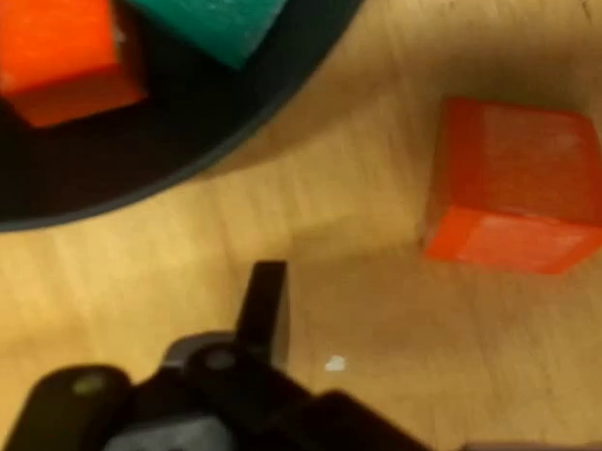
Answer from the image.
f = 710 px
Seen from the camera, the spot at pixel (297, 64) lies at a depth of 5.3 inches.
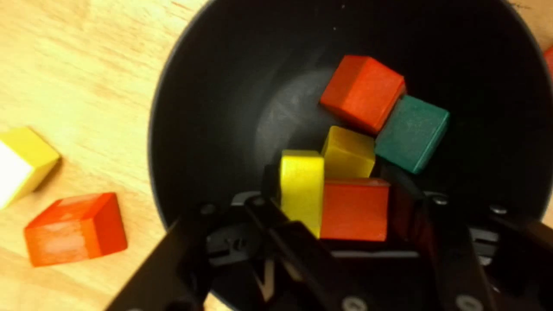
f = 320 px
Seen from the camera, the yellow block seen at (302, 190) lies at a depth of 5.5 inches.
